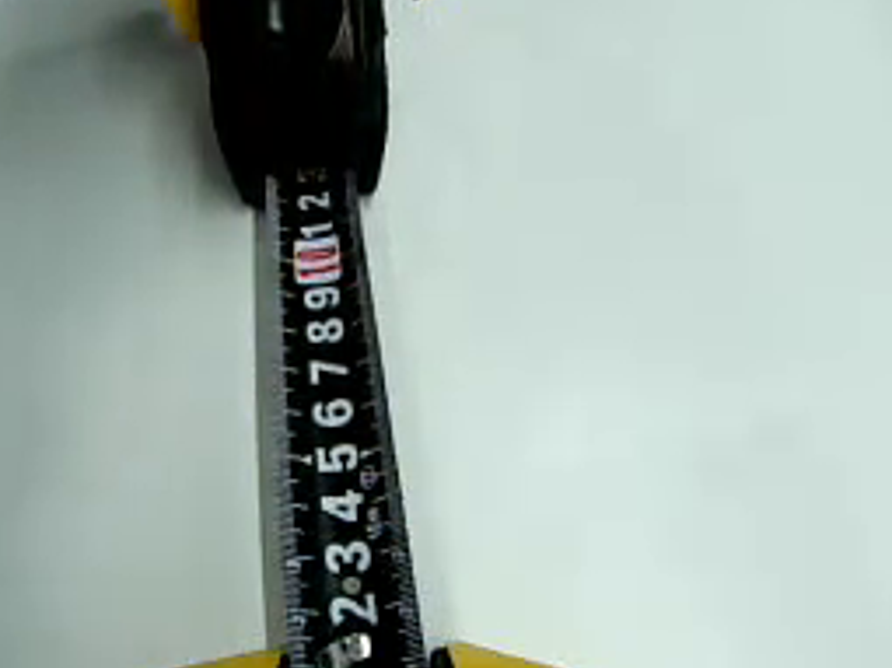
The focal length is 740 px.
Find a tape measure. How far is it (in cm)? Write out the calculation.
Location: (330, 445)
Opposite edges: (266, 462), (391, 445)
Span in pixels = √((391 - 266)² + (462 - 445)²) = 126 px
Actual span ≈ 2.5 cm
Distance from the camera = focal length · actual span / span in pixels = 740 · 2.5 / 126 = 14.7 cm
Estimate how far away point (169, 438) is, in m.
0.155
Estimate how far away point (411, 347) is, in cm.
16.6
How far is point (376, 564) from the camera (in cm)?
12.6
